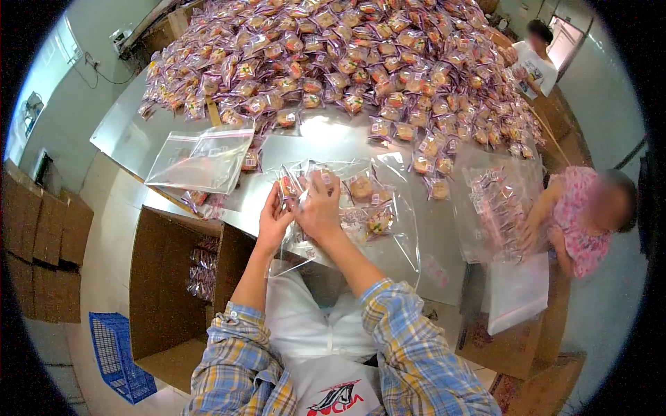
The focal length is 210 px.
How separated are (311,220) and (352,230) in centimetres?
12.8

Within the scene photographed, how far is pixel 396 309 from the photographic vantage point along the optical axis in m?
0.297

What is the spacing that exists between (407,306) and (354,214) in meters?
0.274

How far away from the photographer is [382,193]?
513 mm

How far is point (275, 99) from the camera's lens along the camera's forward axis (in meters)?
0.591

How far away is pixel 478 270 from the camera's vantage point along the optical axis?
1.587ft

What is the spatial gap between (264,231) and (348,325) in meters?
0.331

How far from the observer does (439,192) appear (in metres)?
0.539

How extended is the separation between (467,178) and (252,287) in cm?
69.2

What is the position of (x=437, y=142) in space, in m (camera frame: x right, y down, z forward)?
(0.338, -0.197, 0.580)

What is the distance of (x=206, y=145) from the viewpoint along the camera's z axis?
562 mm

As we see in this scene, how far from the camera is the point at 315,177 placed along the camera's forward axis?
0.471 metres

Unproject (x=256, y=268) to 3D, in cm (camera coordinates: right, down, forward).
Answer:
(-14.1, 12.2, 39.0)

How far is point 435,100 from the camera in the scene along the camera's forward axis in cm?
58.9

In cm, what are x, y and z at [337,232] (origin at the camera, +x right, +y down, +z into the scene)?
(1.9, 5.5, 44.5)

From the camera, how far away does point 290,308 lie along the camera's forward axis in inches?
19.44
